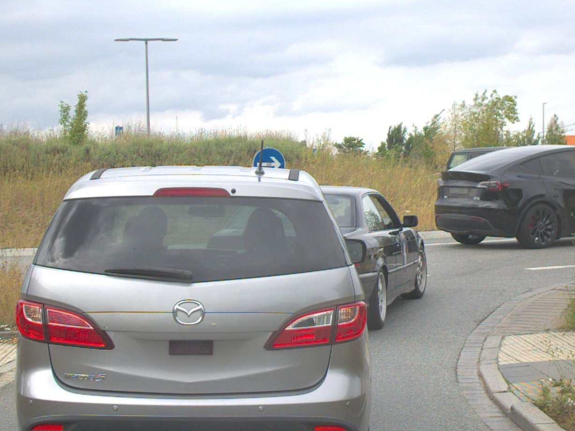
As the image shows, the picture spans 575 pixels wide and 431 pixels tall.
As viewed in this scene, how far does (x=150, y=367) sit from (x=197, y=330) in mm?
301

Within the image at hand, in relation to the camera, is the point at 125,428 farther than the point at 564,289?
No

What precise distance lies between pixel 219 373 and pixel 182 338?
0.26 metres

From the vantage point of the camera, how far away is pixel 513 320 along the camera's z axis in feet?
53.0

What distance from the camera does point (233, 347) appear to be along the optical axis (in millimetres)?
7486

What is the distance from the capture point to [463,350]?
14.1 m

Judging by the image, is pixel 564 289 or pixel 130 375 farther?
pixel 564 289

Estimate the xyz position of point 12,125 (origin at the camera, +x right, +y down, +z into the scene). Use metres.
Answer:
(-6.96, -2.26, 40.47)

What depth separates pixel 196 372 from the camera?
734cm

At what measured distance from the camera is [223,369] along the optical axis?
287 inches

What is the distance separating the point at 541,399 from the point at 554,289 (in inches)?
318

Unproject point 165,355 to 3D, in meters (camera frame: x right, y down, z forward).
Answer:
(-0.57, 0.64, 7.43)

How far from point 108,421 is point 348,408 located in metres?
1.08

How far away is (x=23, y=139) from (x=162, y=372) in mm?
27516

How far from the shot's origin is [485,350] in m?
14.1

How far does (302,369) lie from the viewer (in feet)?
24.0

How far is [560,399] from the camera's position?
10.1m

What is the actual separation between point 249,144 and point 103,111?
12.5ft

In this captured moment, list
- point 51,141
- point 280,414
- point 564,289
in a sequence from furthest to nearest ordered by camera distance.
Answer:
point 51,141
point 564,289
point 280,414

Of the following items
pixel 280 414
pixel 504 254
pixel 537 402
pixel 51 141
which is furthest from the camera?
pixel 51 141

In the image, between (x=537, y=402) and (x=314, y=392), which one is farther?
(x=537, y=402)

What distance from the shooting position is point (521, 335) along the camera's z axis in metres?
15.0

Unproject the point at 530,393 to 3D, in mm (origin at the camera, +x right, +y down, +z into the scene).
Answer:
(1667, 1214, 11065)
